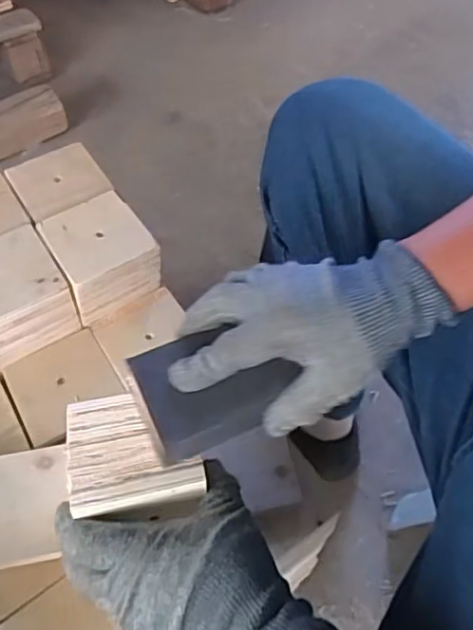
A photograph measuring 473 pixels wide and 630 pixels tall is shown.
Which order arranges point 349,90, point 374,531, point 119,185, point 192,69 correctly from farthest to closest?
point 192,69 → point 119,185 → point 374,531 → point 349,90

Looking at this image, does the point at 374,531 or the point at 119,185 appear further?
the point at 119,185

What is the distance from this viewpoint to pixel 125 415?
43.6cm

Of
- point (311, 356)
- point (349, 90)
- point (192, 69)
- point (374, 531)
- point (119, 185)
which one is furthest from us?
point (192, 69)

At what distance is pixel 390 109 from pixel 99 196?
30.9 centimetres

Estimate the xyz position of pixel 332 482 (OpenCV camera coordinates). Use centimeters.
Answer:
(12.6, 21.2, 81.5)

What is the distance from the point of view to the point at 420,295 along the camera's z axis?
380 mm

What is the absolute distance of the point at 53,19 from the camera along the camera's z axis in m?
1.333

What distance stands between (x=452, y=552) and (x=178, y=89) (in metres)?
1.168

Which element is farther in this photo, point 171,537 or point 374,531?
point 374,531

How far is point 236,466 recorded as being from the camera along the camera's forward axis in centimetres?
50.6

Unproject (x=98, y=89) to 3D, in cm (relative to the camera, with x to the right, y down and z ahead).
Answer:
(-32.4, -53.3, 126.4)

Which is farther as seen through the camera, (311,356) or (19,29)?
(19,29)

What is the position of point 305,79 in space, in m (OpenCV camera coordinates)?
(0.174, -0.608, 1.385)

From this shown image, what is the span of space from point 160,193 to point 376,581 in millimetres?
731

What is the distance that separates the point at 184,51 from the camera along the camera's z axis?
139.4 cm

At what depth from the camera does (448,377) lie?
461 mm

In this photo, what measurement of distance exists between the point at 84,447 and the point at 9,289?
184mm

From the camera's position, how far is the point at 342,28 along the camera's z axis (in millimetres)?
1422

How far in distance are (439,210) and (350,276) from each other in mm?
154

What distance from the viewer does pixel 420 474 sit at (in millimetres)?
845

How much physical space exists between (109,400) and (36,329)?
0.510 ft

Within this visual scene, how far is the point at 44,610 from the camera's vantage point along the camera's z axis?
0.474m
